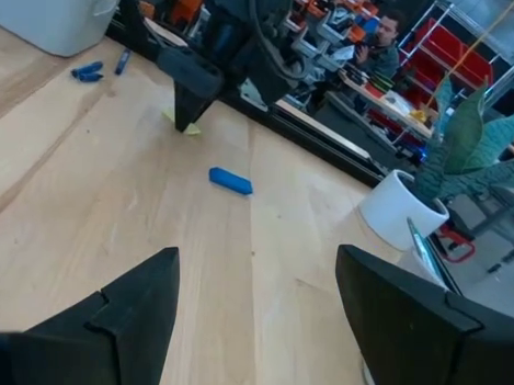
What is the remaining forward travel for the fingers to reach the blue eraser at pixel (x=225, y=179)?
A. 20 in
B. 10 in
Answer: B. 10 in
